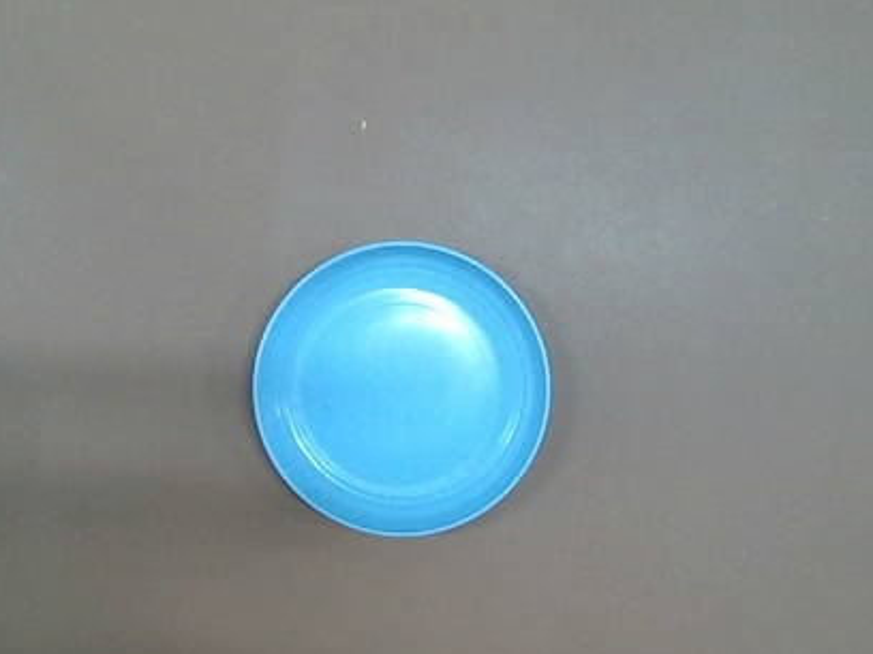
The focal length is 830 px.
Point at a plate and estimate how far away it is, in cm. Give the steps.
Position in the image: (403, 377)
Endpoints: (253, 388), (550, 388)
Size in the image = 550 − 253 = 297 px
Physical size ≈ 19.8 cm
Distance from the camera = focal length × physical size ÷ size in the image = 830 × 19.8 ÷ 297 = 55.3 cm
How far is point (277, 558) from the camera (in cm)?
59.0
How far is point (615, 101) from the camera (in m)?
0.542
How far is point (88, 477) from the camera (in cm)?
58.4
